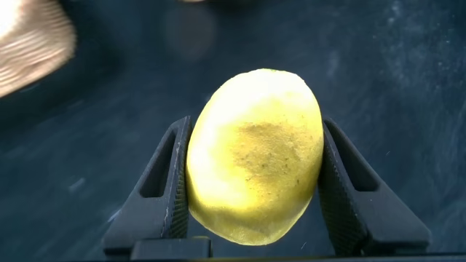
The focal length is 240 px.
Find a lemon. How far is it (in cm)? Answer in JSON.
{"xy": [256, 145], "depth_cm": 7.7}
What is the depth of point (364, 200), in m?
0.068
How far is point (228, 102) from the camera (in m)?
0.081
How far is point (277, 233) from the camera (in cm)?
8.4
